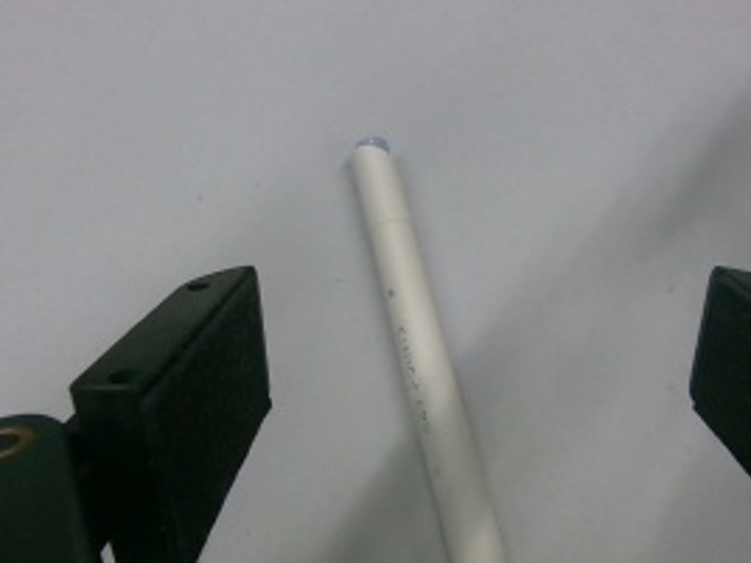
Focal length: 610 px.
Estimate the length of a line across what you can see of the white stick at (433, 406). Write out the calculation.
Physical size ≈ 1.3 cm
Edges: (412, 412), (461, 399)
Apparent size = √((461 - 412)² + (412 - 399)²) = 51 px
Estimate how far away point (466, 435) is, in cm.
15.3
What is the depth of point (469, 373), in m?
0.169
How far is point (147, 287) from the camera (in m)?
0.170
